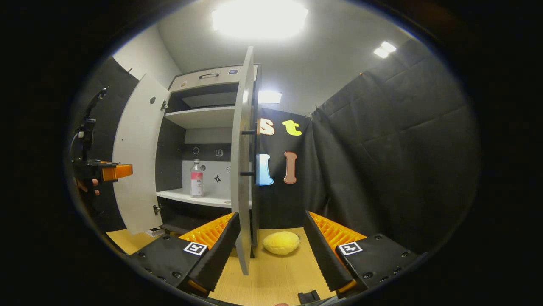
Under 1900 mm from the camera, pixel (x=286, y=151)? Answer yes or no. yes
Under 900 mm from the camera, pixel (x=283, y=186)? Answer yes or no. no
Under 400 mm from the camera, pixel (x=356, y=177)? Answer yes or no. no
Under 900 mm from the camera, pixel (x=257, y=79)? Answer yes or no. yes
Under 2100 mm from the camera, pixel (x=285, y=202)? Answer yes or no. yes
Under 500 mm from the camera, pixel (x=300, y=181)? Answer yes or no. no
